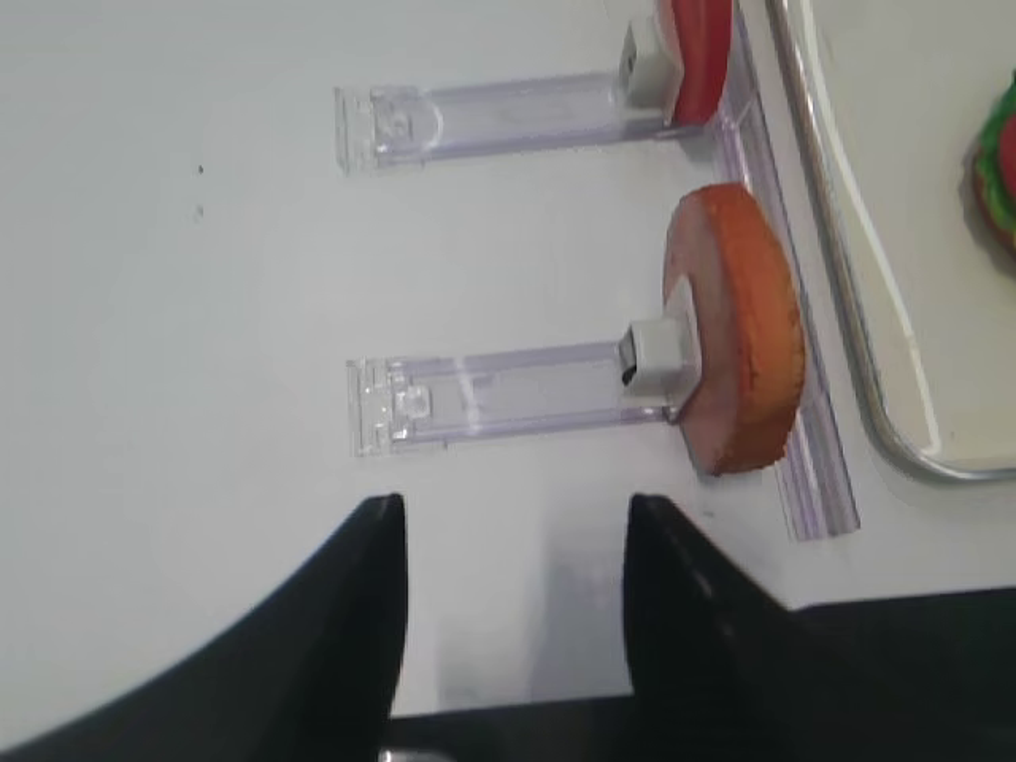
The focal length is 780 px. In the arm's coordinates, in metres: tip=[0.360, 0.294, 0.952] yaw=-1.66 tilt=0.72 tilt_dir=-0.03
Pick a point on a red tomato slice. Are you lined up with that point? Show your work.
Red tomato slice: pixel (700, 46)
Where the gripper would land, going straight down: (534, 582)
Offset right in the image ≈ 0.066 m
Offset up in the image ≈ 0.186 m
Image right, in the arm's axes = (cos(yaw), sin(yaw)) = (cos(-1.66), sin(-1.66)) = (-0.089, -0.996)
Image up, in the arm's axes = (-sin(yaw), cos(yaw)) = (0.996, -0.089)
Move = offset right · image right + offset up · image up = 0.066 · (-0.089, -0.996) + 0.186 · (0.996, -0.089) = (0.179, -0.082) m
Target = tip + move = (0.360, 0.294) + (0.179, -0.082) = (0.539, 0.212) m
Length of the move = √(0.179² + (-0.082)²) = 0.197 m
Lined up (within 0.02 m)? 0.197 ≥ 0.02, so no
